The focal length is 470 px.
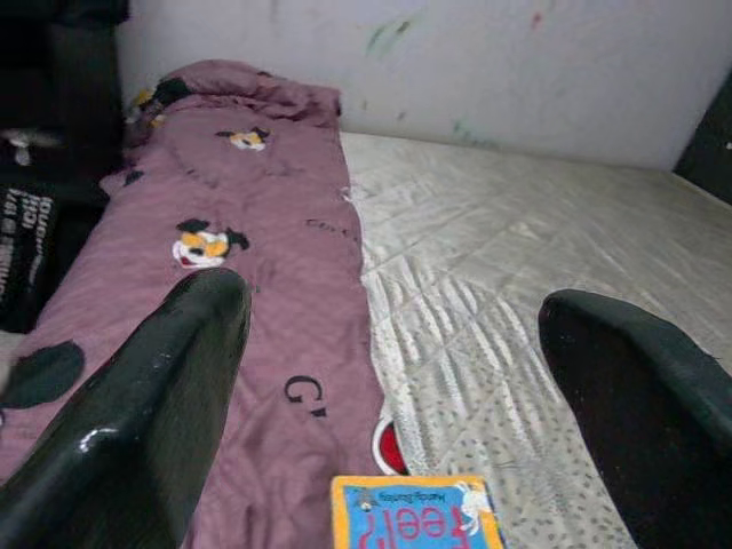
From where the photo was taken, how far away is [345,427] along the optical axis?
490mm

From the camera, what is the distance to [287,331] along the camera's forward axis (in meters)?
0.597

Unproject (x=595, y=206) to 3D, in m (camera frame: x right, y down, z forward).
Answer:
(0.615, -0.180, 1.247)

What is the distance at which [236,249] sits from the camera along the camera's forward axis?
0.739 meters

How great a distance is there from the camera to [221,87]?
1.204 m

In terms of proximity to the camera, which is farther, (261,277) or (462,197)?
(462,197)

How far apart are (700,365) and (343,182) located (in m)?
0.982

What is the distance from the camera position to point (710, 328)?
83.6cm

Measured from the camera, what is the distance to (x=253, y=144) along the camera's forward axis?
1086 mm

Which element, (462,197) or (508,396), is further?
(462,197)

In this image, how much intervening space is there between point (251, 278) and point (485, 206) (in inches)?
25.42

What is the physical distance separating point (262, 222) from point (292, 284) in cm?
18.5

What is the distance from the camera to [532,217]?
110.2 centimetres

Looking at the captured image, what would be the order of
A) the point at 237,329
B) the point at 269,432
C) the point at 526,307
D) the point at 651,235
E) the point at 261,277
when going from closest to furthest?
the point at 237,329
the point at 269,432
the point at 261,277
the point at 526,307
the point at 651,235

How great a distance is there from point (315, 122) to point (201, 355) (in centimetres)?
125.2

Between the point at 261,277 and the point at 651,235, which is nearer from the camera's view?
the point at 261,277

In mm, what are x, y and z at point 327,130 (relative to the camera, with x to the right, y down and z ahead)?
(-106, -381, 1244)

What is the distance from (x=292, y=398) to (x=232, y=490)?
15.8 cm

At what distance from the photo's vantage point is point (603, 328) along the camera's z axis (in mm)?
78

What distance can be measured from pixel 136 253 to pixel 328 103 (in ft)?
2.424

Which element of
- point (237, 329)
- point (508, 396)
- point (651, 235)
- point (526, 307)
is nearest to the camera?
point (237, 329)

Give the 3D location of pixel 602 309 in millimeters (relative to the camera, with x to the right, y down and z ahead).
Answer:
(42, 7, 83)

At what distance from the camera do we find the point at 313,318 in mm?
621
